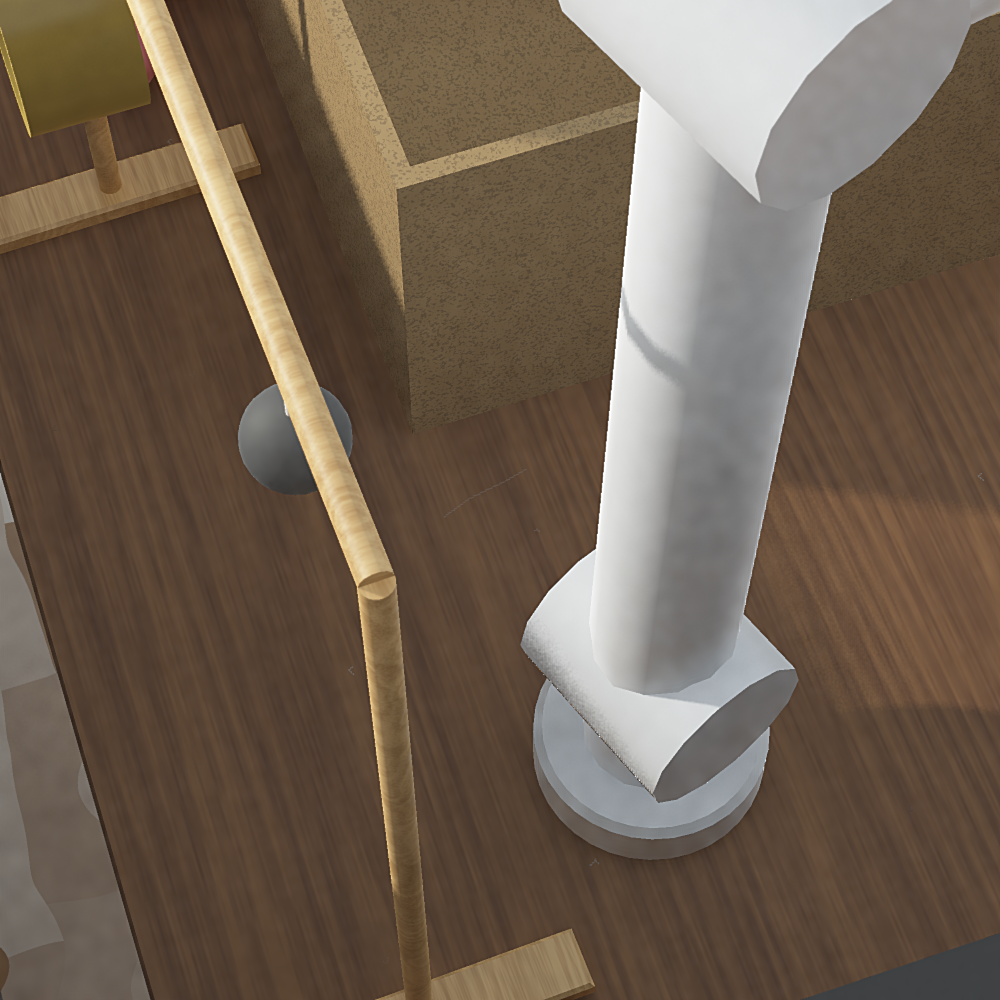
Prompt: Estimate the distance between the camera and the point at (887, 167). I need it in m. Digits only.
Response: 1.31

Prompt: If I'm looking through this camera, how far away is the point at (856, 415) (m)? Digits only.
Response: 1.38

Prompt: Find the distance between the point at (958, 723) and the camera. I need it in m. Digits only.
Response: 1.30

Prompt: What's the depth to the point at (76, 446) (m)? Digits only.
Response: 1.37

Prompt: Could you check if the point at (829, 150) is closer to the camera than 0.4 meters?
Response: no

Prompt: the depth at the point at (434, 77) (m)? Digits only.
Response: 1.48

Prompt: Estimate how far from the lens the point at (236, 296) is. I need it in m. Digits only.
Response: 1.42

